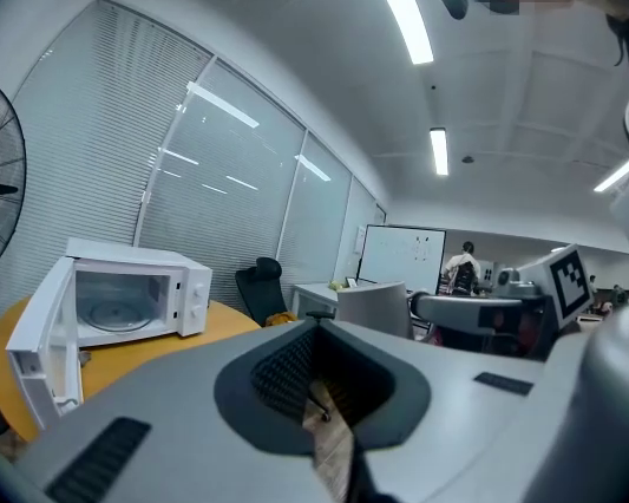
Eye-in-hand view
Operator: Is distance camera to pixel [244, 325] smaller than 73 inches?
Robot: yes
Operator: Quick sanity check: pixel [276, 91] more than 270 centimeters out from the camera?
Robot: no
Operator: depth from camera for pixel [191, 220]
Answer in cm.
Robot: Around 99.8 centimeters.
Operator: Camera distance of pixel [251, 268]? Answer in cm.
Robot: It's 134.1 centimeters away.
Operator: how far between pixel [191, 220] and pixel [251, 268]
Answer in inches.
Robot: Close to 22.1 inches.
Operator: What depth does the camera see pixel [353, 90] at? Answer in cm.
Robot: Maybe 204.2 centimeters.
